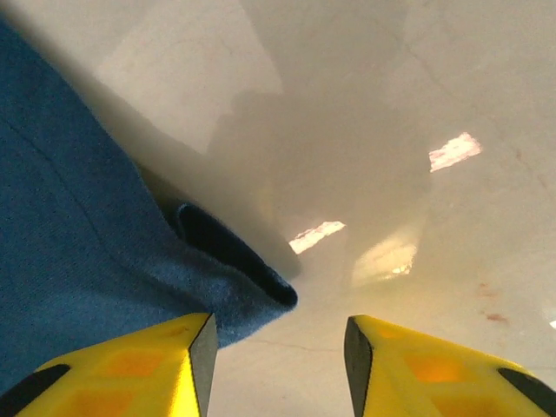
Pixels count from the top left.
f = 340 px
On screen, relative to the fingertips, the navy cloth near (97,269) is higher.
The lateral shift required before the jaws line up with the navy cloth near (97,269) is 6cm left.
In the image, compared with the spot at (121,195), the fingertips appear lower.
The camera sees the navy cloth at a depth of 10cm.
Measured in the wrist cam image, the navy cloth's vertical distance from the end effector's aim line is 1cm up.
